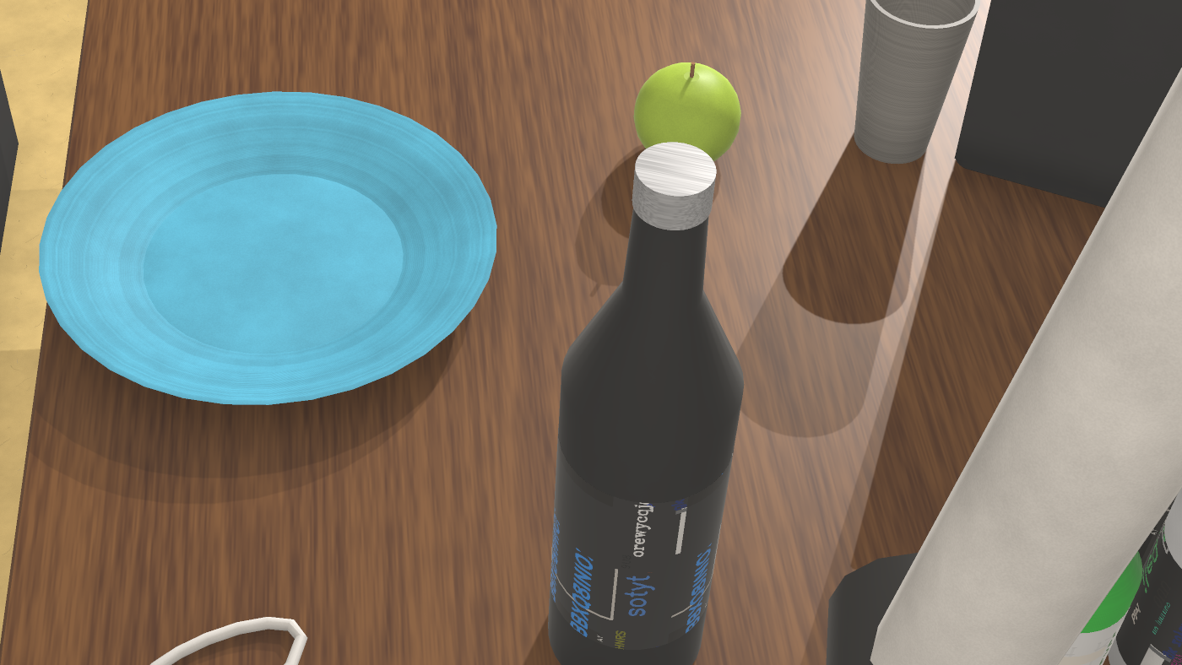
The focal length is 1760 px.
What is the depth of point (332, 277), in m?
1.016
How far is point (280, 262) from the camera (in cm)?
102.3
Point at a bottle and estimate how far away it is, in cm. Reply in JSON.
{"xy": [646, 438], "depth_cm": 70.2}
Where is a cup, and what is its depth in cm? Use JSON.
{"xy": [907, 72], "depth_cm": 105.4}
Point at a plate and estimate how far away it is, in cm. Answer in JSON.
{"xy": [268, 248], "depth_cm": 103.0}
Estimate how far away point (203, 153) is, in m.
1.073
